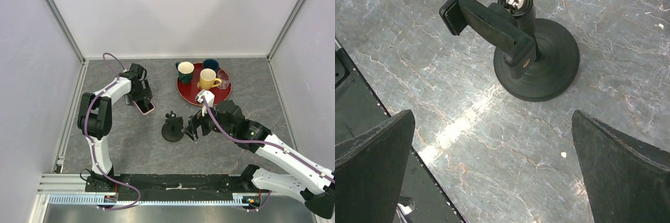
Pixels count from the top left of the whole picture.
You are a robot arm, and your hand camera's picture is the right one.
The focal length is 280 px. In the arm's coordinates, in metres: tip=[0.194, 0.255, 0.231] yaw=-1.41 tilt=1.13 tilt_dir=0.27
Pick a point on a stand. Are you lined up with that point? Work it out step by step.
Stand: pixel (526, 46)
Spot straight below the gripper: (533, 136)
Error right in the picture ≈ 0.016 m, ignoring height (the point only appears left of the landing spot because of the viewpoint)
Error up in the picture ≈ 0.048 m
Picture right, in the arm's axes = (cos(yaw), sin(yaw)) = (cos(-1.41), sin(-1.41)) = (0.160, -0.987)
Picture up, in the arm's axes = (-sin(yaw), cos(yaw)) = (0.987, 0.160)
Move = error right × picture right + error up × picture up = 0.016 × (0.160, -0.987) + 0.048 × (0.987, 0.160) = (0.050, -0.008) m
New position = tip + move = (0.194, 0.255) + (0.050, -0.008) = (0.244, 0.247) m
Length of the move = √(0.050² + (-0.008)²) = 0.051 m
Lined up (within 0.02 m)? 0.051 ≥ 0.02, so no
